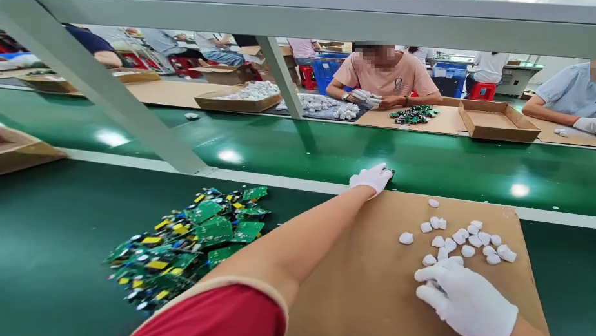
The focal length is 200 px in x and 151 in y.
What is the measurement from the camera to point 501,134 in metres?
0.477

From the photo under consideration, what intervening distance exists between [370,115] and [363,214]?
0.649 m

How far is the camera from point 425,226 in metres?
0.347

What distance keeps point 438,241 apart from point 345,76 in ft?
3.819

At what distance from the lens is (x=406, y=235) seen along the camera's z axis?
0.349 meters

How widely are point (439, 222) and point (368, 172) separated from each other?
0.783 ft

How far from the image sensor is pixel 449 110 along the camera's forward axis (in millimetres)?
797

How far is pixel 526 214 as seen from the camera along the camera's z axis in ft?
0.906

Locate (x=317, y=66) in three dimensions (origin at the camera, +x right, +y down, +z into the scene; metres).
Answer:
(0.214, -2.085, 3.354)

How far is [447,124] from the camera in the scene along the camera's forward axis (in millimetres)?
670

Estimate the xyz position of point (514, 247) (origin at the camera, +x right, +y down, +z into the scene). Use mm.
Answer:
(359, 208, 253)

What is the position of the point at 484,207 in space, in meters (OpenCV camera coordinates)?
(0.373, 0.128, 0.331)

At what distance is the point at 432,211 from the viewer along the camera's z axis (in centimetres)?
37.6

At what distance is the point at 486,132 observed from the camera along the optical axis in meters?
0.503

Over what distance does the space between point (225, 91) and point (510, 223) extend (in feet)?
4.732

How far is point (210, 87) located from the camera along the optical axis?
148.4 centimetres
